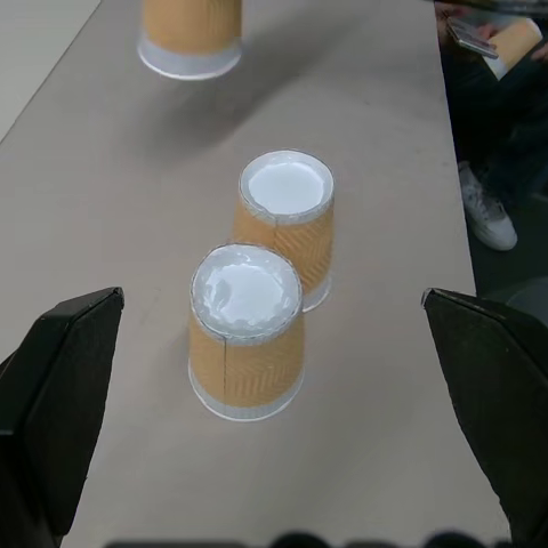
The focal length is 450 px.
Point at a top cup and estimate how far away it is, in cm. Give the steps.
Position in the image: (192, 37)
Opposite edges: (140, 39), (240, 39)
Span in the image = 240 - 140 = 100 px
Actual span ≈ 7.0 cm
Depth = focal length · actual span / span in the image = 450 · 7.0 / 100 = 31.5 cm
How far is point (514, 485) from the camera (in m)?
0.072
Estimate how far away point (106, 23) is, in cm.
50.3
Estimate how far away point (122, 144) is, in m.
0.388
